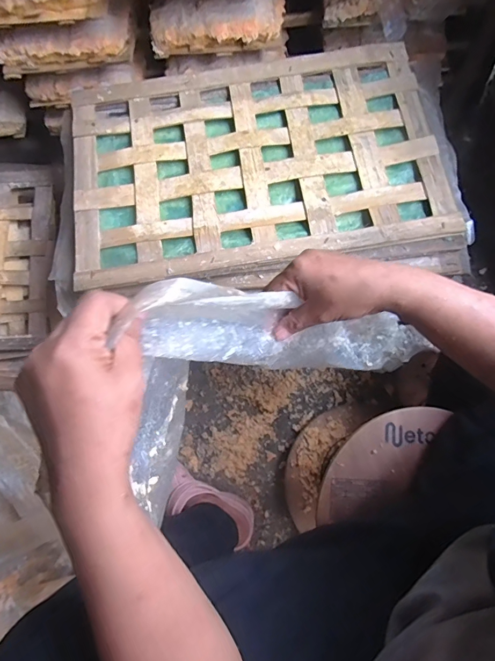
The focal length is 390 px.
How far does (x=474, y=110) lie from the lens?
837mm

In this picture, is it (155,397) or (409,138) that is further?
(409,138)

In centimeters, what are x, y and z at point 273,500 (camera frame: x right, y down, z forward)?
(5.0, 32.8, 75.4)

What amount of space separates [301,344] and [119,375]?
23.8 centimetres

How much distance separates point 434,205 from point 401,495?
39.1cm

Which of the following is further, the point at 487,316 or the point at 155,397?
the point at 155,397

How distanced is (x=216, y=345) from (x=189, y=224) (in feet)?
0.914

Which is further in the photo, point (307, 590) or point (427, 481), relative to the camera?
point (427, 481)

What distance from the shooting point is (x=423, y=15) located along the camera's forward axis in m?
0.621

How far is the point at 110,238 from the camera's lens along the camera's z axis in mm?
555

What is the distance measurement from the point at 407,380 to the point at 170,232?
528 millimetres

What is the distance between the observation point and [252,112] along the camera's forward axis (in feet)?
1.993

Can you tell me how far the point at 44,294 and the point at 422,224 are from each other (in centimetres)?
61.8

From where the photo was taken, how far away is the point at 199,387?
803 mm

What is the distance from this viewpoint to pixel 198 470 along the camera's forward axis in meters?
0.769

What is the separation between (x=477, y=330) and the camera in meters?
0.315

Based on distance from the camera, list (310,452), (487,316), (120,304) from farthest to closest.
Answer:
1. (310,452)
2. (487,316)
3. (120,304)

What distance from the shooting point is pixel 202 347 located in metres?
0.323

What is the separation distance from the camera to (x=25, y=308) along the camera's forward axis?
0.680m

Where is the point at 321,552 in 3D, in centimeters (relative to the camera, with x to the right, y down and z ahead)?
(8.3, 24.6, 43.3)

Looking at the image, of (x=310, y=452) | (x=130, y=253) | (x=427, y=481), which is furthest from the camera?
(x=310, y=452)

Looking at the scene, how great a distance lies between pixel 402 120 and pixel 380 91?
0.061m

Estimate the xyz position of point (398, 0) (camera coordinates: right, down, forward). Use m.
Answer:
(0.238, -0.518, 0.614)
